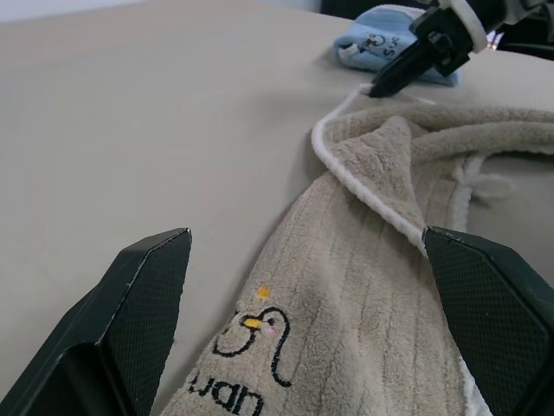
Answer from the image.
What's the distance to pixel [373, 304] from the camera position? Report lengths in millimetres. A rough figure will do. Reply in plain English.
The z-distance from the camera to pixel [373, 304] is 154 millimetres.

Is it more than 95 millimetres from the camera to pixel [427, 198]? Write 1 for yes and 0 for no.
1

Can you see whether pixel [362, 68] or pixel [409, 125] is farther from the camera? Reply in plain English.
Measured from the camera, the farther of pixel [362, 68] and pixel [409, 125] is pixel [362, 68].

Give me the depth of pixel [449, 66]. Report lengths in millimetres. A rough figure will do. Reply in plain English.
The camera sees pixel [449, 66] at a depth of 330 millimetres.

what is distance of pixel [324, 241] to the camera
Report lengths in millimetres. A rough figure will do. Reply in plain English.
Looking through the camera, pixel [324, 241] is about 182 millimetres away.

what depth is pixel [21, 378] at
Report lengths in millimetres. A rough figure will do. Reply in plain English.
Pixel [21, 378] is at a depth of 53 millimetres.

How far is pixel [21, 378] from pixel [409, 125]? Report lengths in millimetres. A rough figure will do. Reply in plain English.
Taking depth into account, pixel [21, 378] and pixel [409, 125] are 298 millimetres apart.

